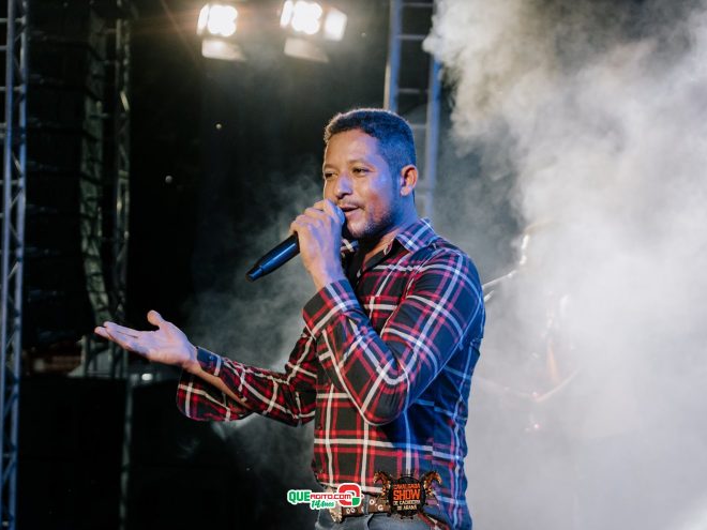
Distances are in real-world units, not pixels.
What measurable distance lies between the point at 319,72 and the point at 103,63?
5.54 feet

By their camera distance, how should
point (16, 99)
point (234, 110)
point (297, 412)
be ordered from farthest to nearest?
1. point (234, 110)
2. point (16, 99)
3. point (297, 412)

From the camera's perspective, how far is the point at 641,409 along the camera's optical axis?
4.65 m

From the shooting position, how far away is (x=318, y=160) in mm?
4987

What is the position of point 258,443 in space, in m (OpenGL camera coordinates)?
(-0.67, -1.27, -4.97)

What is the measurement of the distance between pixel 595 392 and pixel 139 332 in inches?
141

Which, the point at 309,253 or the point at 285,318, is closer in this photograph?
the point at 309,253

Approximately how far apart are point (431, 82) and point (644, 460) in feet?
9.27

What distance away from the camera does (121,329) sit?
1726mm

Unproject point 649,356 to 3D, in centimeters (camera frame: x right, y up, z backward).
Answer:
(205, -63, -480)

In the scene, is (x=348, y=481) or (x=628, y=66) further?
(x=628, y=66)

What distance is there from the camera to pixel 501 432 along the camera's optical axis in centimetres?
448

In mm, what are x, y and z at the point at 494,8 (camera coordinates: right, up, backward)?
(912, 1665, -4501)

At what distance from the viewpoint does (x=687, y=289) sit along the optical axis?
15.7 ft

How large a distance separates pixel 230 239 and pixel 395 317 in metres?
3.84

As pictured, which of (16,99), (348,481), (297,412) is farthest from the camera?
(16,99)

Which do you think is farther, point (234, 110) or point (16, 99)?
point (234, 110)

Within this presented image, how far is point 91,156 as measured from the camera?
5.20 m

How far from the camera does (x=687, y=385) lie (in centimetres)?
473

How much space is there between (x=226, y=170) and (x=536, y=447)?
289 centimetres

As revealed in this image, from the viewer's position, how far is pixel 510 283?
15.5ft

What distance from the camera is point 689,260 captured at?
4686 mm

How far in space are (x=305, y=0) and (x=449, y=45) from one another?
1.05 meters
